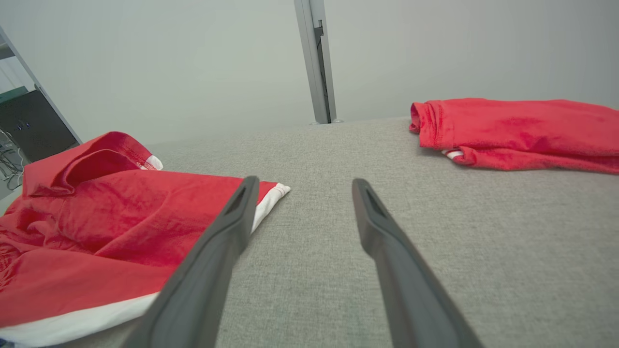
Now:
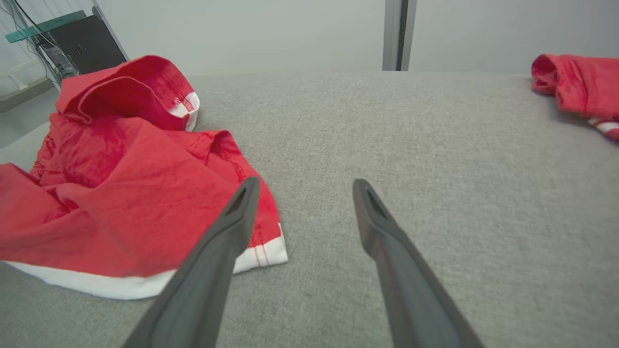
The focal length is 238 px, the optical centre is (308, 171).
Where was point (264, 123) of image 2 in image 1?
hidden
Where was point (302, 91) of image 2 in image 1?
[234, 153]
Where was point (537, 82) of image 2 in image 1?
[411, 125]
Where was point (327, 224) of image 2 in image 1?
[242, 268]
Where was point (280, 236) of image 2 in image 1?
hidden
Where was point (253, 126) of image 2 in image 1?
hidden
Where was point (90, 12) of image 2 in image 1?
[32, 88]
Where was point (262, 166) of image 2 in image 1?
hidden
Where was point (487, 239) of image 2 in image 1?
[357, 258]
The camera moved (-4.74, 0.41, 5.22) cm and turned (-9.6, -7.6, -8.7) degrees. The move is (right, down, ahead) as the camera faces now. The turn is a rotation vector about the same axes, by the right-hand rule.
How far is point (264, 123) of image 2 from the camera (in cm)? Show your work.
Match in image 1: hidden, so can't triangulate
Estimated depth ≈ 25.6 cm
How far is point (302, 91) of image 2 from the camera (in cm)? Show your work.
Match in image 1: (234, 153)
Lens distortion: small
With the camera's turn undone = (234, 153) rotated by (9.6, 7.6, 8.7) degrees = (272, 105)
Disparity in x = 272 − 302 = -30 px
Pixels from centre = 272 − 308 = -36 px
Depth = (focal length × move right − pixels from centre × move ahead) / disparity = (238 × (-4.74) − (-36) × 5.22) / (-30) = (-1128.12 − (-187.92)) / (-30) = -940.2 / (-30) = 31.3 cm
